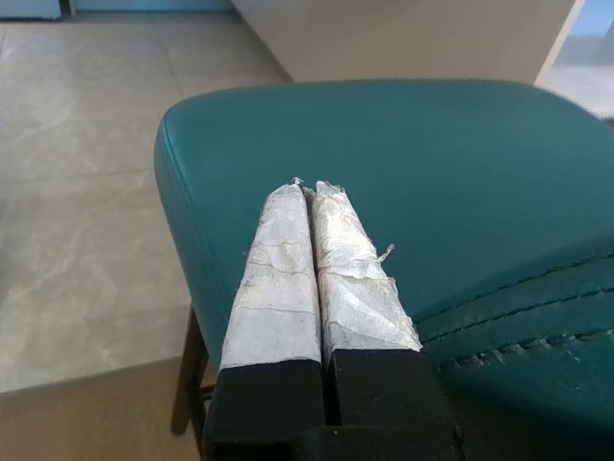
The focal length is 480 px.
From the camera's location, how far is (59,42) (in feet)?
6.093

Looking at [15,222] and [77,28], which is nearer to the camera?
[15,222]

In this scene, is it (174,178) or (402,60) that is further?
(402,60)

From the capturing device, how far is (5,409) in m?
0.774

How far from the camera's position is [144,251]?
1.103 m

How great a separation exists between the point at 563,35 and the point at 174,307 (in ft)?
2.792

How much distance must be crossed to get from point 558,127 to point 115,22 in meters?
2.156

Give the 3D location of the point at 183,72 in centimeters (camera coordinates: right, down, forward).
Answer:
(-48.9, -62.2, 182.8)

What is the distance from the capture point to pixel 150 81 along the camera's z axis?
1737mm

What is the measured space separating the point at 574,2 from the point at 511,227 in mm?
555

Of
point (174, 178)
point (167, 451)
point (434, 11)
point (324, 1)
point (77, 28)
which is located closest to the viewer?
point (174, 178)

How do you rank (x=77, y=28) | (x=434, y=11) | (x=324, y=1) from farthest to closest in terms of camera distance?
(x=77, y=28) > (x=324, y=1) > (x=434, y=11)

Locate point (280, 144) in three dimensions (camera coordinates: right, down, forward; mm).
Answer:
(-21, -65, 363)

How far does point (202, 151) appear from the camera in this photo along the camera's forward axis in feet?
1.140

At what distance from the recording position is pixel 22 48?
1773 mm

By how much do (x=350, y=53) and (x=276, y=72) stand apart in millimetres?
725

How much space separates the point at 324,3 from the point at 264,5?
0.530 meters

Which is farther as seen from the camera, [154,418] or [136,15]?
[136,15]

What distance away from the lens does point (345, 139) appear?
0.380 m

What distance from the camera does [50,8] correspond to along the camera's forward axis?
76.31 inches

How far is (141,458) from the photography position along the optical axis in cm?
76.6

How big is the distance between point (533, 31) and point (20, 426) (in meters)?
1.058

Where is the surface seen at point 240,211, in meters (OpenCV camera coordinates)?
(-0.043, -0.012, 0.302)
